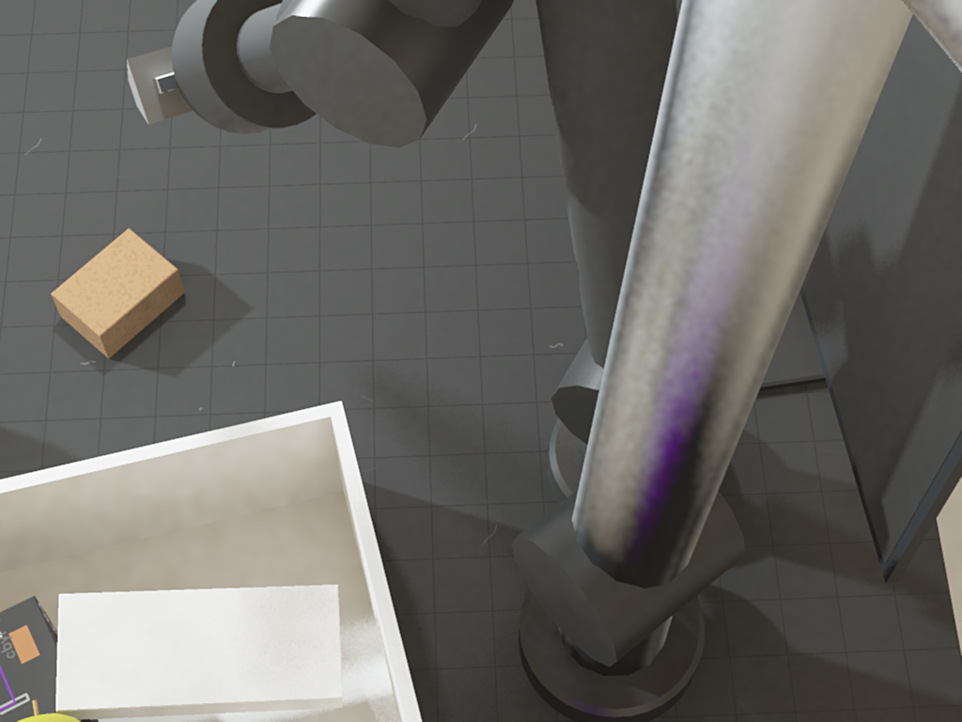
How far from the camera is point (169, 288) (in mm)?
1241

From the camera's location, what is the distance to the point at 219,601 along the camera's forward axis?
1059 mm

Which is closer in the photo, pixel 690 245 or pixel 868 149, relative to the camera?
pixel 690 245

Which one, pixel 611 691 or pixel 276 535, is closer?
pixel 611 691

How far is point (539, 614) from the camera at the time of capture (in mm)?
1108

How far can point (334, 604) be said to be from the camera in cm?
106.8

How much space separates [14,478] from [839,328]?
20.86 inches

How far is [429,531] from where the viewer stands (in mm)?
1173

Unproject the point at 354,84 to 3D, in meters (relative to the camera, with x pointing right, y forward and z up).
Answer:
(-0.058, 0.778, 0.127)

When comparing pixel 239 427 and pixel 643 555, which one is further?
pixel 239 427

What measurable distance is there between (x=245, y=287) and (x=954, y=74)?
602 millimetres

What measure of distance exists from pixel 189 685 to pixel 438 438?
0.269 metres

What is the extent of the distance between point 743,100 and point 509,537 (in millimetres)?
670

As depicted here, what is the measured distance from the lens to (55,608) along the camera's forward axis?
114.2 centimetres

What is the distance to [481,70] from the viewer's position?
53.63 inches

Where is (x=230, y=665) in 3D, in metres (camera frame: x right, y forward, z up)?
(-0.154, 1.041, -0.187)

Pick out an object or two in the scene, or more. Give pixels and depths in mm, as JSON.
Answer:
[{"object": "box", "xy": [118, 292], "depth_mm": 1223}]

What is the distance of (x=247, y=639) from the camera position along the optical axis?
41.34 inches
